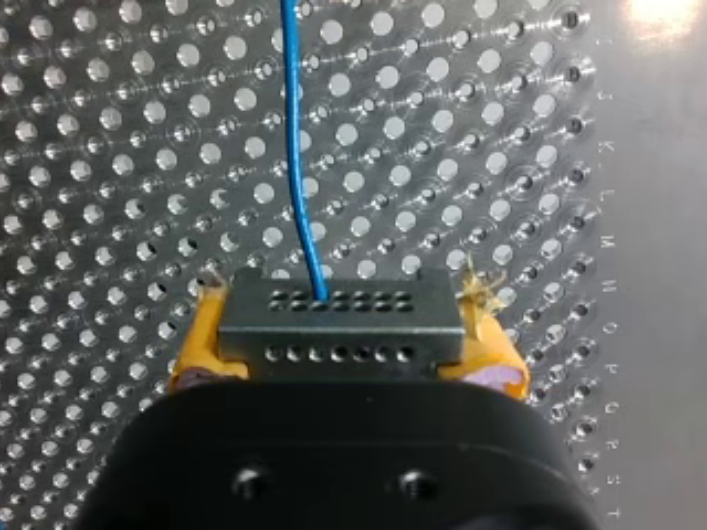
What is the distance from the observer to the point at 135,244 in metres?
0.301

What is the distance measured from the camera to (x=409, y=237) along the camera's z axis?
0.290m

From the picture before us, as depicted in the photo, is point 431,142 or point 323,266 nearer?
point 431,142

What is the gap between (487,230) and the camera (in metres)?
0.286

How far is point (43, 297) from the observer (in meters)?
0.315

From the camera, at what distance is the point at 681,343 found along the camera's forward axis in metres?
0.296

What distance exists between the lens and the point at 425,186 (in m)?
0.282

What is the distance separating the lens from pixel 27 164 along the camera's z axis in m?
0.294

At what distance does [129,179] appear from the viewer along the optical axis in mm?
292

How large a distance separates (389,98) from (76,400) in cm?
21.6

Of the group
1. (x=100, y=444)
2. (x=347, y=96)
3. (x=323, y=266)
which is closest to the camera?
(x=347, y=96)

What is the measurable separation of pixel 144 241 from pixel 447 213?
0.137m

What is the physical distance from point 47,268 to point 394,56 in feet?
0.613

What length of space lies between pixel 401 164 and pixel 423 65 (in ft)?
0.133

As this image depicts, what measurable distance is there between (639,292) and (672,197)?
0.140 feet

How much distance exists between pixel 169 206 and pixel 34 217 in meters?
0.065

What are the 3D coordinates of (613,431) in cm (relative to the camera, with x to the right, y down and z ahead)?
(12.1, 7.8, 31.2)

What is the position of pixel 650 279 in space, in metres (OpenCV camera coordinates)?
(0.127, 0.006, 0.288)

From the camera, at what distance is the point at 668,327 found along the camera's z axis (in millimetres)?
294

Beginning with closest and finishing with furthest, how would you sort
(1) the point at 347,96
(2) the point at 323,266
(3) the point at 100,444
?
(1) the point at 347,96, (2) the point at 323,266, (3) the point at 100,444

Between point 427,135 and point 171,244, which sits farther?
point 171,244

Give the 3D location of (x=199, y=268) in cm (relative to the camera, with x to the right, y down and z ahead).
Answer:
(-7.1, 0.2, 30.3)
